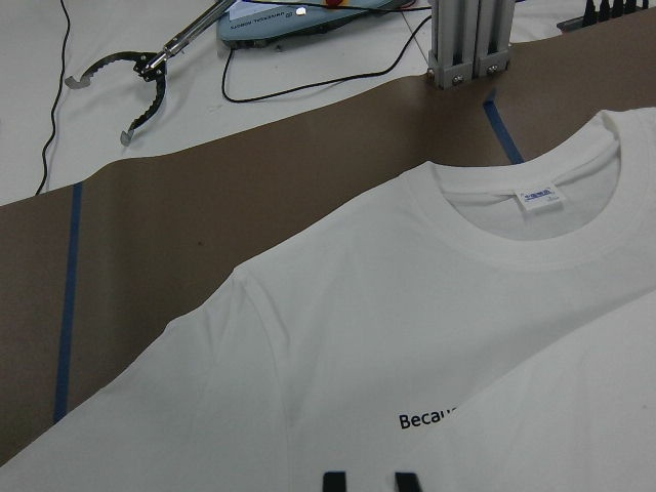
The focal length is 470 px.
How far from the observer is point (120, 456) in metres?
0.332

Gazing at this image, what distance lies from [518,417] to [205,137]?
1.642 feet

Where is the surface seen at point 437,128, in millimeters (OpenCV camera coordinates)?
(96, -104, 424)

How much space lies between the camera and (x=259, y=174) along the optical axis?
0.436 metres

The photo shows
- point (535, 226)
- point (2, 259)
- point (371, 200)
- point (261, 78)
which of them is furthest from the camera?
point (261, 78)

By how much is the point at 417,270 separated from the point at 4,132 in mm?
687

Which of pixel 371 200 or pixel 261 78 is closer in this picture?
pixel 371 200

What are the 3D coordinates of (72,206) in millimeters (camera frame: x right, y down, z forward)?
(-251, -37, 462)

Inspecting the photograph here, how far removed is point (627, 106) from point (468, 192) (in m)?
0.157

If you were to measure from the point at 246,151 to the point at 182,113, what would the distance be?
256mm

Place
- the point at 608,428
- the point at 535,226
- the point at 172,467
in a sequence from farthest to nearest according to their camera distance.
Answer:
the point at 535,226 → the point at 172,467 → the point at 608,428

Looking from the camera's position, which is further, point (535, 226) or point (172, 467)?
point (535, 226)

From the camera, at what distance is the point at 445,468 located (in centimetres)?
28.9

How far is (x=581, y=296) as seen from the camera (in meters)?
0.326

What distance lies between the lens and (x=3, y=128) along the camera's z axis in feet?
2.355

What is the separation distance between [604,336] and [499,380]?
0.074 metres

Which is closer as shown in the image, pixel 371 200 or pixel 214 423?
pixel 214 423

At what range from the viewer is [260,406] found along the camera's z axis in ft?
1.084

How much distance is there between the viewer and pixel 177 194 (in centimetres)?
44.3

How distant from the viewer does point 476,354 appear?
0.320m

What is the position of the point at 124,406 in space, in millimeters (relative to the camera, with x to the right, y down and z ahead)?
(-151, 120, 350)

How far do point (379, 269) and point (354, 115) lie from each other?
0.166 metres

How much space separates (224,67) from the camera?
2.262ft
